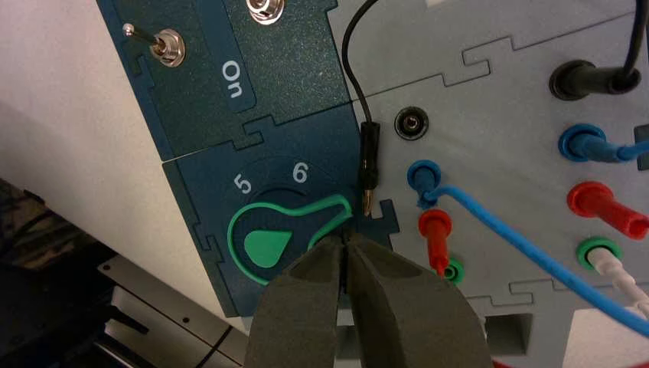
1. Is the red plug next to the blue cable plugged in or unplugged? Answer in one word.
Plugged
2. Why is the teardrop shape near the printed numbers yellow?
It isn't yellow; it's green.
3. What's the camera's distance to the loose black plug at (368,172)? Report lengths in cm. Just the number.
13.9
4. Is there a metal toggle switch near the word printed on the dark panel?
Yes, there is.
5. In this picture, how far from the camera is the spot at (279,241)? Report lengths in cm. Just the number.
14.3
